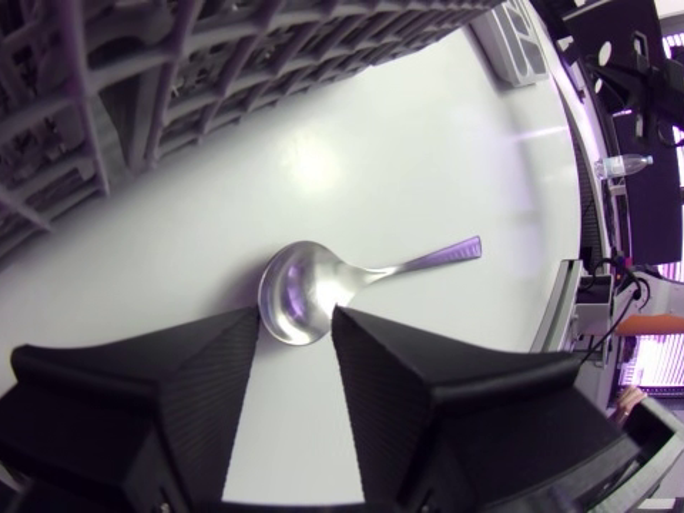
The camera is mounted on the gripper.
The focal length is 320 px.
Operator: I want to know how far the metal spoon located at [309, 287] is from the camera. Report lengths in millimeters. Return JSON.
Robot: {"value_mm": 133}
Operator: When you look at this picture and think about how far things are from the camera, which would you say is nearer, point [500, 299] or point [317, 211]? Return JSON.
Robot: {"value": "point [317, 211]"}
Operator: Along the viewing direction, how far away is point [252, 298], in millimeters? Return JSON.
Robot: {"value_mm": 134}
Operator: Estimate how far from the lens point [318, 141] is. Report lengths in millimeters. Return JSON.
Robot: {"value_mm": 156}
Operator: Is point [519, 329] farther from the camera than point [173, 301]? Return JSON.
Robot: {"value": true}
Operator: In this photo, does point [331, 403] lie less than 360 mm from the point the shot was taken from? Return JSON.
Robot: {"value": true}
